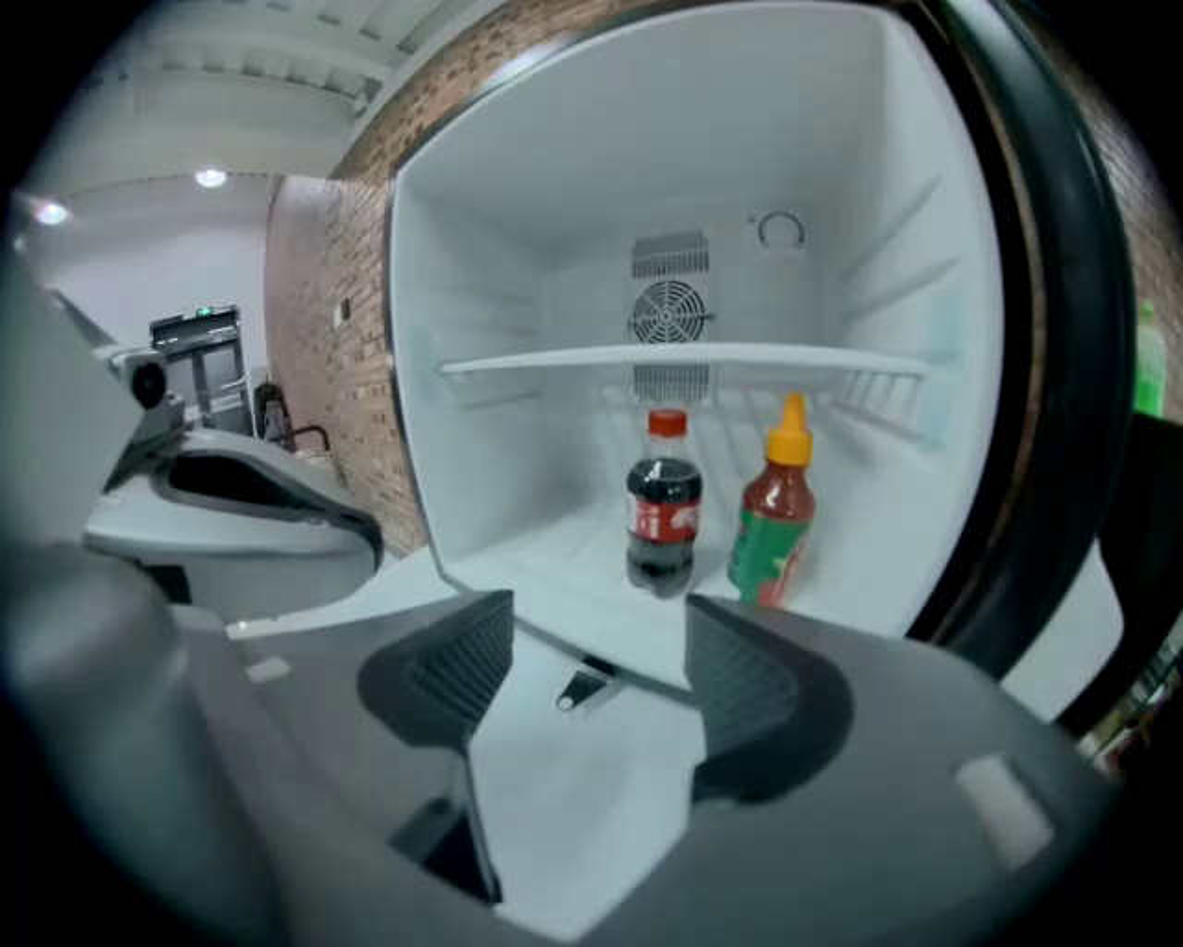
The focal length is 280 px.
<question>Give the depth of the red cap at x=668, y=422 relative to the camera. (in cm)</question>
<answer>19.0 cm.</answer>
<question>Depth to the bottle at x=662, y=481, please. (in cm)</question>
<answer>19.8 cm.</answer>
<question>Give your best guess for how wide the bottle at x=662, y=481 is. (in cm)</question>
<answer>5.1 cm.</answer>
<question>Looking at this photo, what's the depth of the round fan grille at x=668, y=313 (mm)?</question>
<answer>274 mm.</answer>
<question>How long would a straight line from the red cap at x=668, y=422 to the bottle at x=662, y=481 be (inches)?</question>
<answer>1.7 in.</answer>
